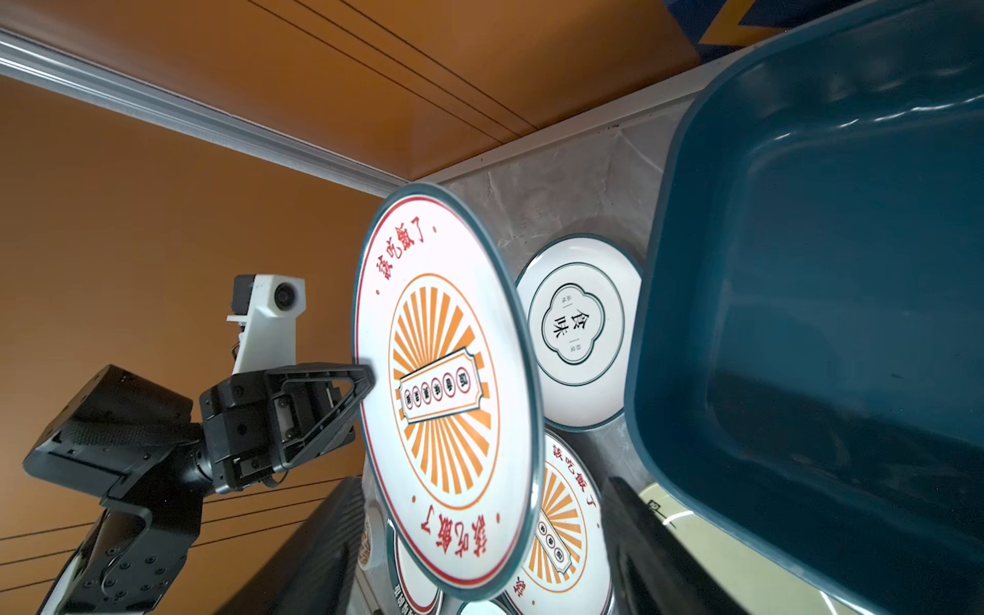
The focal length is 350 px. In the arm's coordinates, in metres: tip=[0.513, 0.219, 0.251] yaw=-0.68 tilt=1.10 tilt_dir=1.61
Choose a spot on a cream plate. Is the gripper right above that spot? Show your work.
Cream plate: pixel (579, 280)
Where the gripper would land: (541, 480)
Gap right in the image ≈ -0.118 m (measured in the arm's xy plane; from this camera angle, the point appears right of the landing spot)
Gap up in the image ≈ 0.132 m
Image right, in the arm's axes = (cos(yaw), sin(yaw)) = (cos(-0.68), sin(-0.68)) = (0.778, -0.629)
Image up, in the arm's axes = (-sin(yaw), cos(yaw)) = (0.629, 0.778)
Move = gap right × image right + gap up × image up = -0.118 × (0.778, -0.629) + 0.132 × (0.629, 0.778) = (-0.009, 0.177) m
Target = tip + move = (0.513, 0.219) + (-0.009, 0.177) = (0.504, 0.396) m
Distance to move = √((-0.009)² + 0.177²) = 0.177 m
Lined up (within 0.02 m)? 0.177 ≥ 0.02, so no
